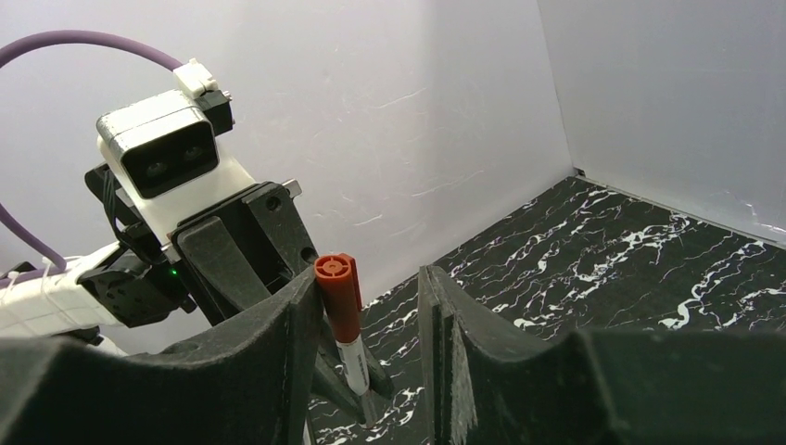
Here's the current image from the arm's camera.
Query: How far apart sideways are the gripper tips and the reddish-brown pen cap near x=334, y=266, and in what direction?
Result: Probably 1.1 centimeters to the left.
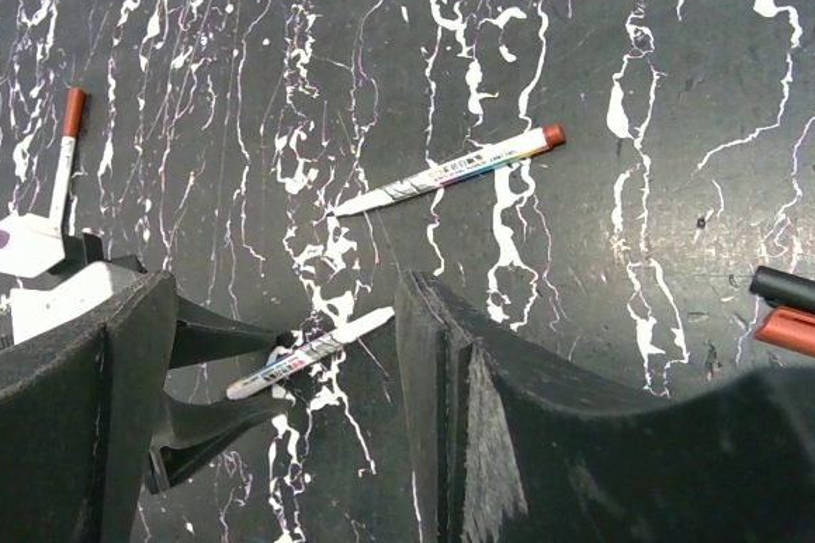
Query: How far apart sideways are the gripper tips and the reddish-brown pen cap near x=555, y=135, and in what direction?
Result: Probably 12.2 centimeters to the right.
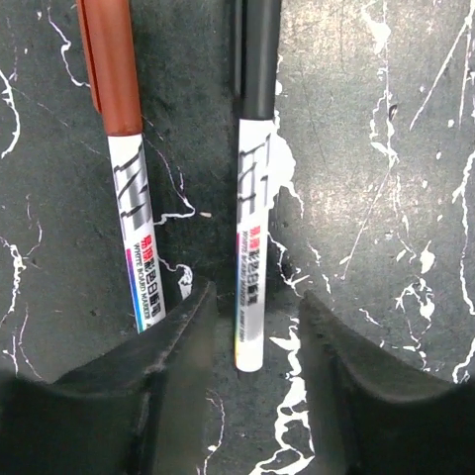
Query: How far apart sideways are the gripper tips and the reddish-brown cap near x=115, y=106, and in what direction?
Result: Probably 4.0 centimeters to the left.
